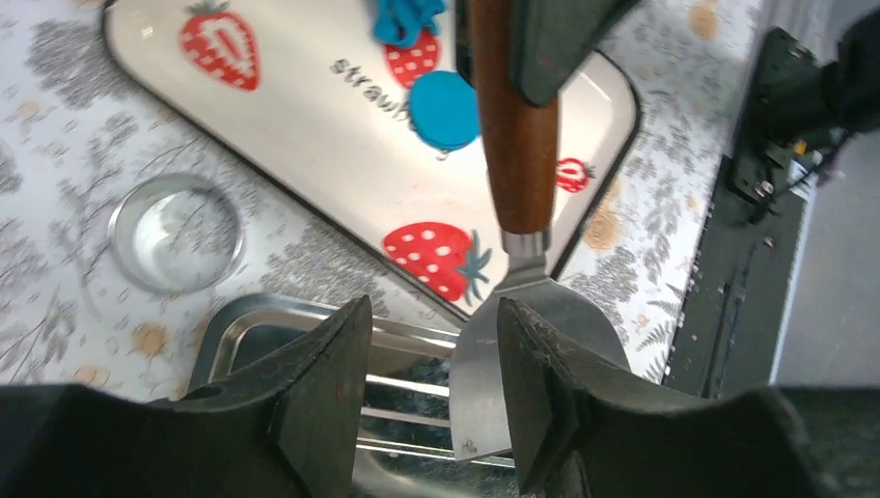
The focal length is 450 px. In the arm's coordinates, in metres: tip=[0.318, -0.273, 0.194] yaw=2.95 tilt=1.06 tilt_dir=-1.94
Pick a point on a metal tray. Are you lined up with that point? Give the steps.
Metal tray: at (408, 467)
Spot straight below the gripper: (362, 317)
Offset right in the image: about 0.036 m
Offset up in the image: about -0.106 m
Image right, in the arm's axes = (cos(yaw), sin(yaw)) = (cos(2.95), sin(2.95)) = (-0.982, 0.190)
Image up, in the arm's axes = (-sin(yaw), cos(yaw)) = (-0.190, -0.982)
Move = offset right * image right + offset up * image up = 0.036 * (-0.982, 0.190) + (-0.106) * (-0.190, -0.982) = (-0.015, 0.111) m
Goal = tip + move = (0.318, -0.273) + (-0.015, 0.111) = (0.303, -0.162) m
Distance to move = sqrt((-0.015)^2 + 0.111^2) = 0.112 m
Lined up (within 0.02 m)? 0.112 >= 0.02, so no
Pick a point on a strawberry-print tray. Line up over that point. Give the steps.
Strawberry-print tray: at (276, 72)
Spot straight below the gripper: (362, 317)
Offset right in the image: about -0.069 m
Offset up in the image: about 0.170 m
Image right, in the arm's axes = (cos(yaw), sin(yaw)) = (cos(2.95), sin(2.95)) = (-0.982, 0.190)
Image up, in the arm's axes = (-sin(yaw), cos(yaw)) = (-0.190, -0.982)
Move = offset right * image right + offset up * image up = -0.069 * (-0.982, 0.190) + 0.170 * (-0.190, -0.982) = (0.035, -0.180) m
Goal = tip + move = (0.318, -0.273) + (0.035, -0.180) = (0.353, -0.453) m
Distance to move = sqrt(0.035^2 + (-0.180)^2) = 0.183 m
Lined up before moving (within 0.02 m)? 0.183 >= 0.02, so no
